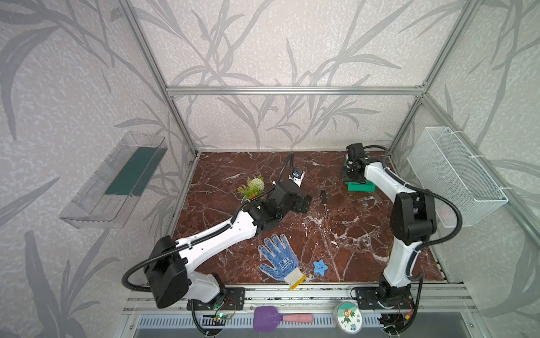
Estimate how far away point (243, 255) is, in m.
0.855
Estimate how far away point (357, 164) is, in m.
0.727
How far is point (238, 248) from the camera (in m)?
0.875
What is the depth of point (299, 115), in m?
1.099
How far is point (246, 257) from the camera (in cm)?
85.1
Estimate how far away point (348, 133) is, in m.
1.199
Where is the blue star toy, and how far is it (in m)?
(320, 267), 0.811 m
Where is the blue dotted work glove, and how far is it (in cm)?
(286, 269), 81.7 cm
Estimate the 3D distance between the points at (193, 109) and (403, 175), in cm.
120.1
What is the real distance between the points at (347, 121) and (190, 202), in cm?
92.1
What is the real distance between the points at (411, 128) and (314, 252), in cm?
82.3
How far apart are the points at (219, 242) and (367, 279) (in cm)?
63.1
